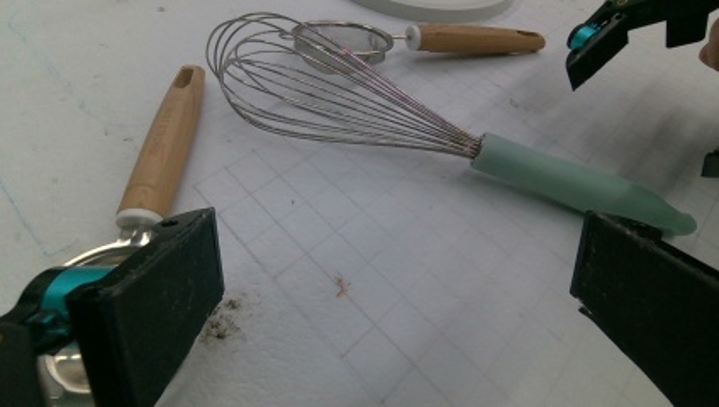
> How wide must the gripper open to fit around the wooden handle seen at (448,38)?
Around 2.0 centimeters across.
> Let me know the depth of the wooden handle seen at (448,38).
The depth is 26.7 centimeters.
